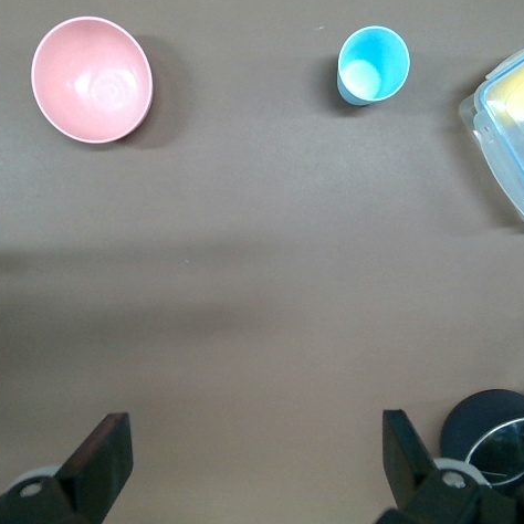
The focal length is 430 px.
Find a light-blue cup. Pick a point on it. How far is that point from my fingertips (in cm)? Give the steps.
Where the fingertips would meet: pixel (258, 416), depth ≈ 16.4 cm
Light-blue cup: pixel (374, 59), depth ≈ 51.0 cm
Ahead = object depth - fingertip depth = 51.0 - 16.4 = 34.6 cm
Right of the fingertips ≈ 11.6 cm
Down from the fingertips ≈ -30.1 cm
Distance = √(ahead² + right² + down²) = √(34.6² + 11.6² + (-30.1)²) = 47.3 cm
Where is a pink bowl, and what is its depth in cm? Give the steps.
Pixel: (91, 73)
Opposite edges: (50, 122), (133, 39)
Size in pixels = √((133 - 50)² + (122 - 39)²) = 117 px
True size ≈ 13.3 cm
Depth = focal length · true size / size in pixels = 430 · 13.3 / 117 = 48.9 cm
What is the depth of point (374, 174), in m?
0.547
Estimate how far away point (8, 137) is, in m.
0.530
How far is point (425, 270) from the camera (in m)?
0.570
